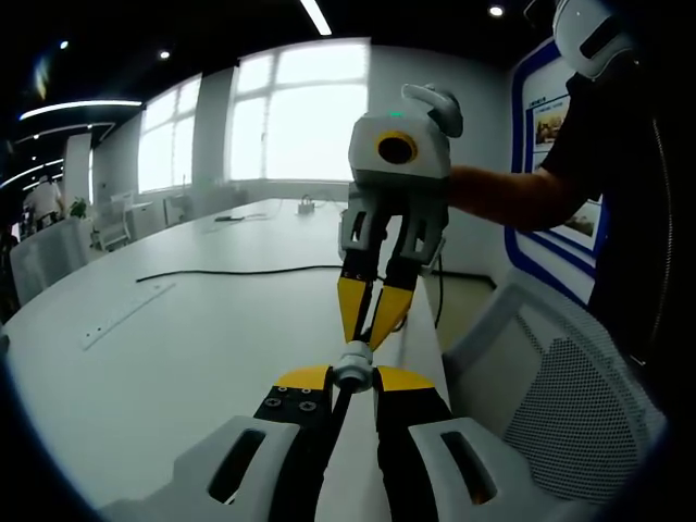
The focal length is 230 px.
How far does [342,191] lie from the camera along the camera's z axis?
2340mm

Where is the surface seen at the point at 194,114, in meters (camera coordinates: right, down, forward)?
(-2.302, -2.156, 2.236)

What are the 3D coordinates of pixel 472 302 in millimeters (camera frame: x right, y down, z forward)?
(1202, 401, 2057)

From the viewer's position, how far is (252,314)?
372 mm

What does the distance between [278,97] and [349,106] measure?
876 mm

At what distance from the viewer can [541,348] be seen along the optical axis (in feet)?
0.56

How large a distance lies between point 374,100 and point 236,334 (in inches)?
95.75

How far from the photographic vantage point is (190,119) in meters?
2.27

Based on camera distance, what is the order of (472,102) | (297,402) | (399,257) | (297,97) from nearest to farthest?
1. (297,402)
2. (399,257)
3. (472,102)
4. (297,97)

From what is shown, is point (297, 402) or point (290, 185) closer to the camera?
point (297, 402)

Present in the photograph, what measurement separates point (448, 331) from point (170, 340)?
1.80 m

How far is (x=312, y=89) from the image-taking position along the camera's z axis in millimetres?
2004

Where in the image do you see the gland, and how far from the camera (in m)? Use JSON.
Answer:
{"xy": [352, 364], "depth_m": 0.111}

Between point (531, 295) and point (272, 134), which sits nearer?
point (531, 295)

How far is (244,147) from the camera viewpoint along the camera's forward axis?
237.0 centimetres

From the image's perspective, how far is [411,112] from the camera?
4.97 inches

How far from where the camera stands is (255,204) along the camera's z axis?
1625 millimetres

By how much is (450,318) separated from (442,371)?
68.74 inches
